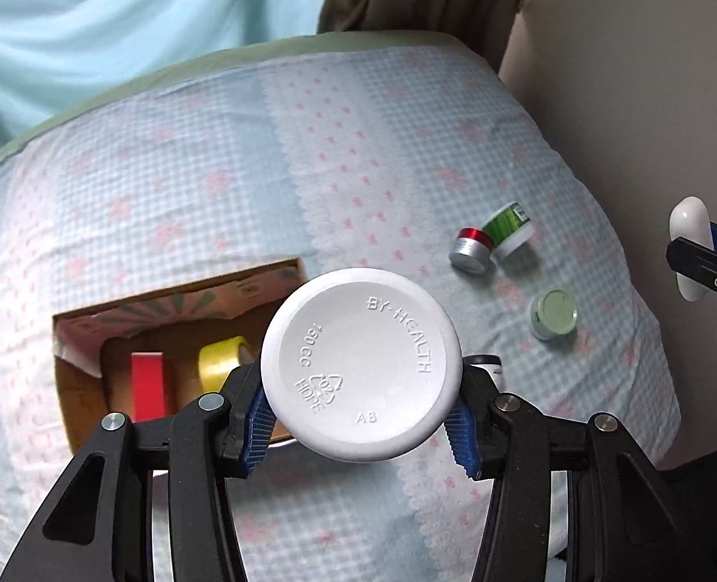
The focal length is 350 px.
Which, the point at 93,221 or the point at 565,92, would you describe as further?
the point at 565,92

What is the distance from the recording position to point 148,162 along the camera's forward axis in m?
0.462

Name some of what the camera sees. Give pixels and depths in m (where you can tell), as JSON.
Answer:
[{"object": "pale green lidded jar", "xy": [554, 313], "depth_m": 0.414}, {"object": "open box", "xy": [81, 400]}, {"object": "yellow tape roll", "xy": [221, 364]}, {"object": "red-and-silver jar", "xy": [473, 249], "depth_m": 0.426}, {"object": "bed sheet", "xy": [361, 143], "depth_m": 0.511}, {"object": "white pill bottle", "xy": [361, 364], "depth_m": 0.083}]

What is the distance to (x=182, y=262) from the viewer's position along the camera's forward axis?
0.422 metres

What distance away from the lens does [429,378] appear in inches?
3.25

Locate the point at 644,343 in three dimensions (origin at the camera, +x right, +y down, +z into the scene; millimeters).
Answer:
(496, 111, 445)

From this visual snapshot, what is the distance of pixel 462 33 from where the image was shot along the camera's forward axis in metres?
0.704

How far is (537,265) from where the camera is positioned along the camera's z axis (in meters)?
0.474

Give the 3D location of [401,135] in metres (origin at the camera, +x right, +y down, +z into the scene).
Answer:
(0.071, -0.255, 0.523)

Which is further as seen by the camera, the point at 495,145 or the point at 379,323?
the point at 495,145

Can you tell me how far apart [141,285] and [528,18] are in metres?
1.012

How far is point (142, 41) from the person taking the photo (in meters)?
0.584

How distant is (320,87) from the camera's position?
1.773ft

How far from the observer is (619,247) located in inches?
20.07

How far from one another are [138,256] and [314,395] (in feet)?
1.495

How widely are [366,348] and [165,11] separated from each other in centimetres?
95.7

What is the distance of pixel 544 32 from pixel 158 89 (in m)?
0.892
